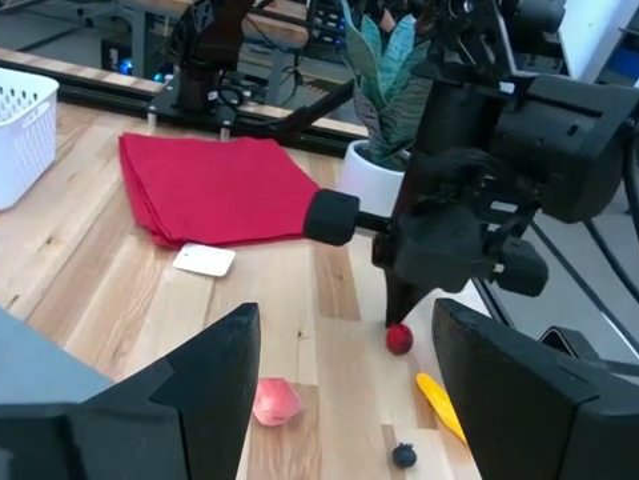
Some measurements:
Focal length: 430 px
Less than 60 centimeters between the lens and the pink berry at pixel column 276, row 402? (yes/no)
yes
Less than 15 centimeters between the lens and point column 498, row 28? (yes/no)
no
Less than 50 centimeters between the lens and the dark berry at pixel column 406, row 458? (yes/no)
yes
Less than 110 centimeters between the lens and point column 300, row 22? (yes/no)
no
